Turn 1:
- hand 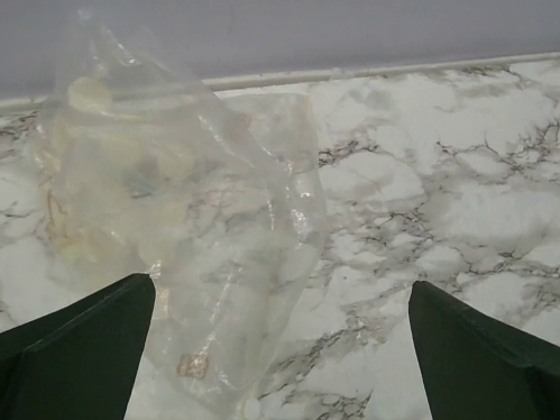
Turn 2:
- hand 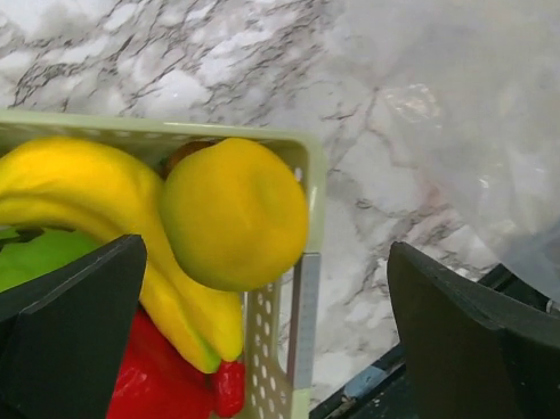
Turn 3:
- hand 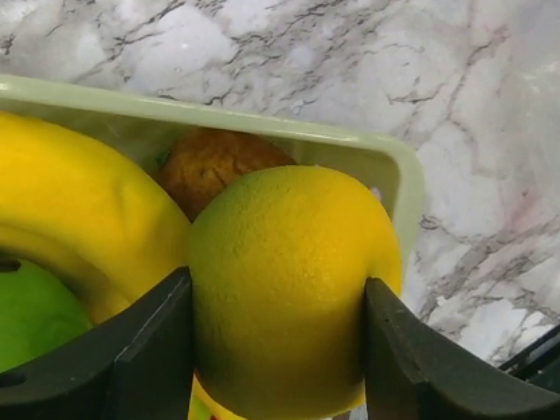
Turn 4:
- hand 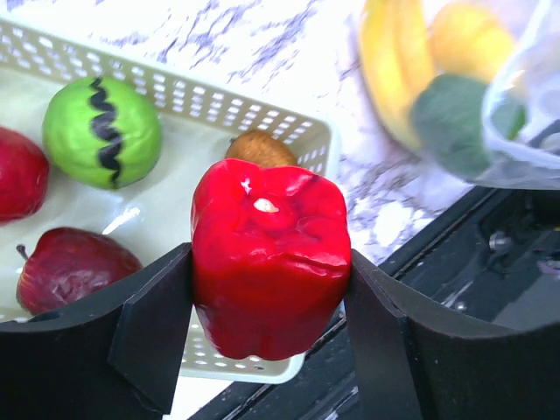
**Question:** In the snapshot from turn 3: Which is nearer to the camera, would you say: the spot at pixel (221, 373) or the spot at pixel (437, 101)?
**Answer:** the spot at pixel (221, 373)

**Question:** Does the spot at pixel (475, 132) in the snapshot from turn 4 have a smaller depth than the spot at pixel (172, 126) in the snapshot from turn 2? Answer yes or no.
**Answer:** no

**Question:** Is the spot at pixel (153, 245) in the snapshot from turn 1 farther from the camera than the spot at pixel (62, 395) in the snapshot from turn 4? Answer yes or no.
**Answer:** yes

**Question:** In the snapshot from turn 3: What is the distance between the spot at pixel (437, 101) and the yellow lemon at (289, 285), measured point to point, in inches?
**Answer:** ~7 inches

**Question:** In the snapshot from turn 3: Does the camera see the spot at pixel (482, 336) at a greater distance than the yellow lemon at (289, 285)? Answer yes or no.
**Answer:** yes

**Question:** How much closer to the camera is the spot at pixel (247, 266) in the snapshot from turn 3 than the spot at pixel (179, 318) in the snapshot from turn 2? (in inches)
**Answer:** 5 inches

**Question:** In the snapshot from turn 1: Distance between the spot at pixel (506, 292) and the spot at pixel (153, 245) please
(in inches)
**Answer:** ~12 inches

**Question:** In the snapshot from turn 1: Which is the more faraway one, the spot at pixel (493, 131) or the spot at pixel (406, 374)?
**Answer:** the spot at pixel (493, 131)

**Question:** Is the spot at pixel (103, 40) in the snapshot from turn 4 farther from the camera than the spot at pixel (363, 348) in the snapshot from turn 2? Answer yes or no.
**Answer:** no

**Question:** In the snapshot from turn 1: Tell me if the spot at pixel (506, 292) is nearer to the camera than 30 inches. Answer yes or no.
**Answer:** yes

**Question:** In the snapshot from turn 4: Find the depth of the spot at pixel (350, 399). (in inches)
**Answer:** ~14 inches

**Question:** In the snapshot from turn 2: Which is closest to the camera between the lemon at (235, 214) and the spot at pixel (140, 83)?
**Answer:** the lemon at (235, 214)

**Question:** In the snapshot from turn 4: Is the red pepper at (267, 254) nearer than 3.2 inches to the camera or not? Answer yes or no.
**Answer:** no

